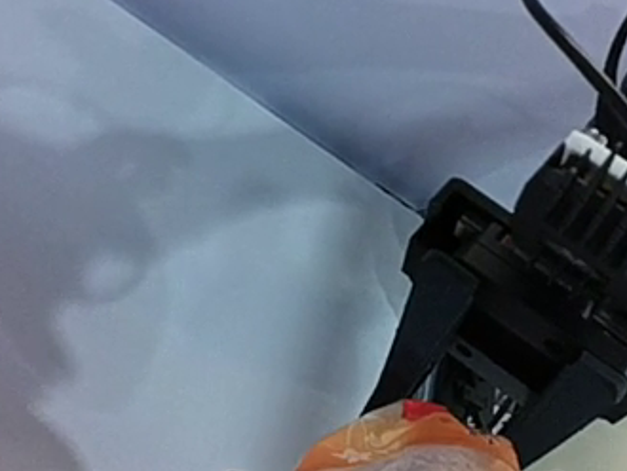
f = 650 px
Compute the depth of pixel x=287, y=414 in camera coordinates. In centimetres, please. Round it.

51 cm

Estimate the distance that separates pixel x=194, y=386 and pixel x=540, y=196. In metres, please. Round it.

0.39 m

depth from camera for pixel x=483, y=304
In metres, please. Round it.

0.20 m

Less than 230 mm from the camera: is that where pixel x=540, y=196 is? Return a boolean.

true

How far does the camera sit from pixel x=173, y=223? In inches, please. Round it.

22 in

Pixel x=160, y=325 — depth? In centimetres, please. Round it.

49 cm

